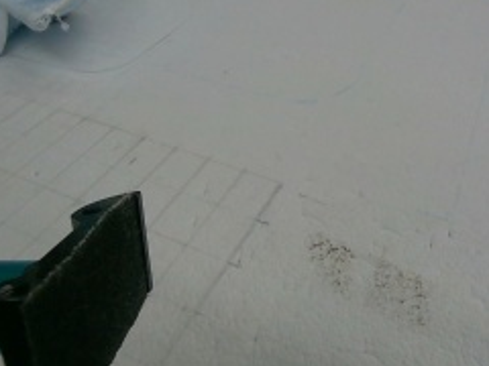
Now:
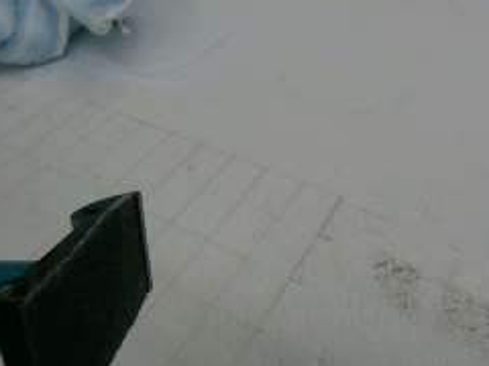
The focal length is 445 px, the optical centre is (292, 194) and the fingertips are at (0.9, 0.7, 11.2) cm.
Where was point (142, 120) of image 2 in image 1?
[84, 116]
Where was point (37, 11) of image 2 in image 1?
out of view
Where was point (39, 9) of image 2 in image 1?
out of view
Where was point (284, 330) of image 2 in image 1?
[221, 311]
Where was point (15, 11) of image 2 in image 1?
out of view
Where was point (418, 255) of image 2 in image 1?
[352, 235]
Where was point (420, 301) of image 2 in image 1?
[353, 278]
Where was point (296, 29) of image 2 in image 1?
[242, 24]
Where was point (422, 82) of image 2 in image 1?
[363, 72]
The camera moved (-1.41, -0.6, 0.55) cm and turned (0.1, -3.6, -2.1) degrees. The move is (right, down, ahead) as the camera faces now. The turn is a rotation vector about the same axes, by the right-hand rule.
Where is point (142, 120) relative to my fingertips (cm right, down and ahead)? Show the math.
Match in image 1: (84, 116)
Lens distortion: small
Without the rotation = (84, 116) rotated by (-0.1, 3.6, 2.1) degrees = (120, 112)
Shift in x = 120 - 142 = -22 px
Pixels from centre = 120 - 292 = -172 px
Depth = (focal length * move right - pixels from centre * move ahead) / shift = (445 * (-1.41) - (-172) * 0.55) / (-22) = (-627.45 - (-94.6)) / (-22) = -532.85 / (-22) = 24.2 cm
Right of the camera = (x - centre x) * depth / focal length = (142 - 292) * 24.2 / 445 = -8.2 cm
Down from the camera = (y - centre y) * depth / focal length = (120 - 194) * 24.2 / 445 = -4.0 cm
Offset = (right, down, depth) - fingertips = (-8.2, -4.0, 24.2) - (0.9, 0.7, 11.2) = (-9.1, -4.7, 13.0) cm
Would the fingertips close on that exact spot? no
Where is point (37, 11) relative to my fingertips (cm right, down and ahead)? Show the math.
Match in image 1: out of view, so can't triangulate
Depth by eye ≈ 27.4 cm
Right of the camera ≈ -15.9 cm
Down from the camera ≈ -11.5 cm
Offset = (right, down, depth) - fingertips = (-15.9, -11.5, 27.4) - (0.9, 0.7, 11.2) = (-16.8, -12.2, 16.2) cm
Would the fingertips close on that exact spot? no
